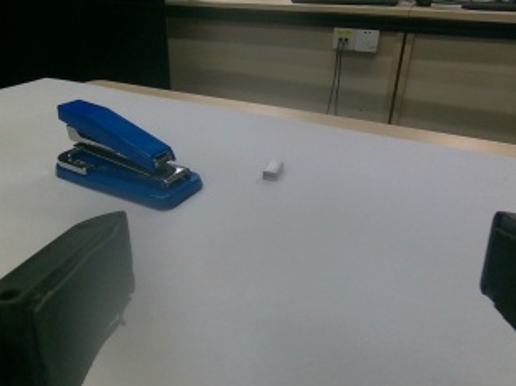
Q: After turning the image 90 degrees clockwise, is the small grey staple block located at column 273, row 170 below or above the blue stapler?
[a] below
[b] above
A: a
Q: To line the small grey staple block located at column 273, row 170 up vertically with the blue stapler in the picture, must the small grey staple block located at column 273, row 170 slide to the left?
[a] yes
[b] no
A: a
